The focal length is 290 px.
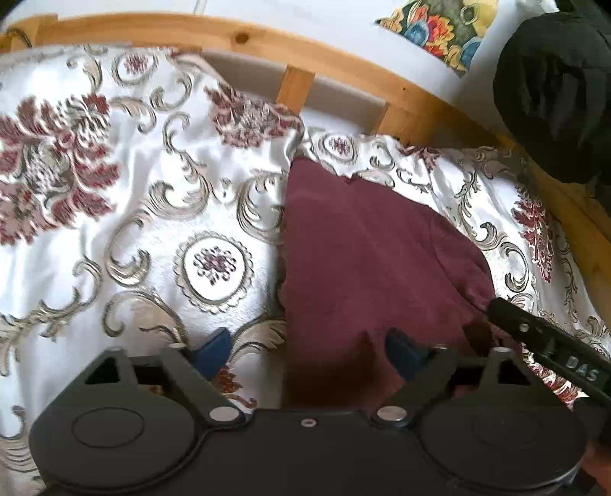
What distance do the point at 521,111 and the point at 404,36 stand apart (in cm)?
27.9

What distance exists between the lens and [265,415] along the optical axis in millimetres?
61

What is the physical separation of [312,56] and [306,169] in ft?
0.812

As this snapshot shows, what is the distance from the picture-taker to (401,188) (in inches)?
14.94

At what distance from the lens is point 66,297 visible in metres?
0.152

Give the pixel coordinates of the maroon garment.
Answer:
(366, 248)

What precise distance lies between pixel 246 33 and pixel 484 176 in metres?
0.448

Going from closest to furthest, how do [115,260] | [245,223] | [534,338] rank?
[534,338], [115,260], [245,223]

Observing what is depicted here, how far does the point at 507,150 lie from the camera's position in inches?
16.58

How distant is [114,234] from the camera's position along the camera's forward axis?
20.1 centimetres

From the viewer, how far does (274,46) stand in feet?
1.119

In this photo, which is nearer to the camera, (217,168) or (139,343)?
(139,343)

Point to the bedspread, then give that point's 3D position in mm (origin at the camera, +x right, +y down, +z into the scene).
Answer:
(152, 237), at (-130, -22, 213)

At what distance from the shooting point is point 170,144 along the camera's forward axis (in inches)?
11.67

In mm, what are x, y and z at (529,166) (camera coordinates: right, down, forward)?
(437, -191, 417)

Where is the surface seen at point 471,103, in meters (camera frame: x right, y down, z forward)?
(0.368, -0.363, 0.498)

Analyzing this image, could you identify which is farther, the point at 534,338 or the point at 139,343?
the point at 139,343

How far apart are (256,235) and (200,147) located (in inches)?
6.28

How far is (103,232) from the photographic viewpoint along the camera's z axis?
198 millimetres

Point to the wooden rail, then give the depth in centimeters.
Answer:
(228,36), 31.6 centimeters
